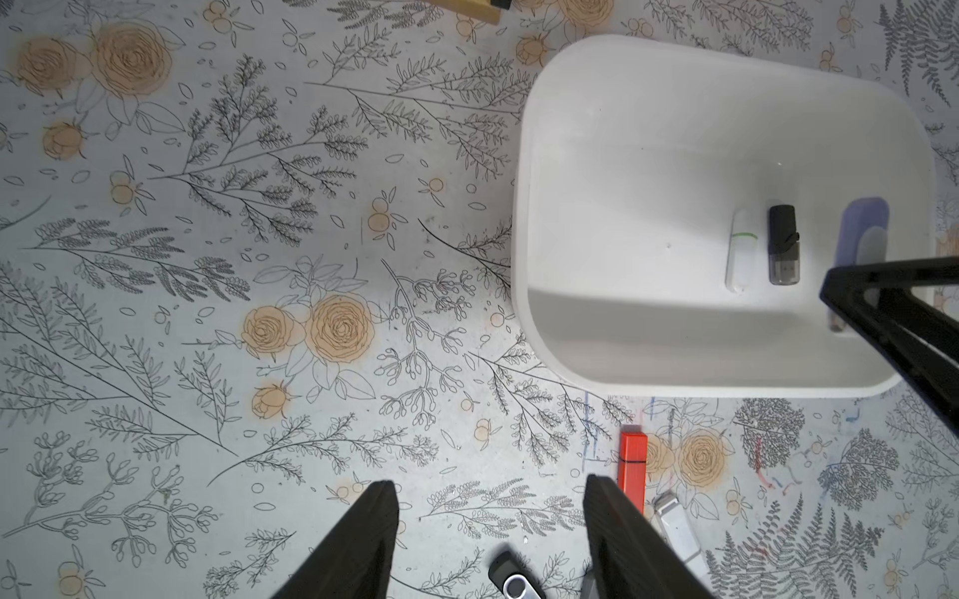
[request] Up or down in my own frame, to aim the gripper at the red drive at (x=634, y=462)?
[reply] Move the gripper down.
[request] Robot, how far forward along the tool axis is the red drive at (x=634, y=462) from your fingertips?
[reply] Roughly 9.3 cm.
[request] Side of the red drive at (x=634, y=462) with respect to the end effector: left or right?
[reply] The red drive at (x=634, y=462)? right.
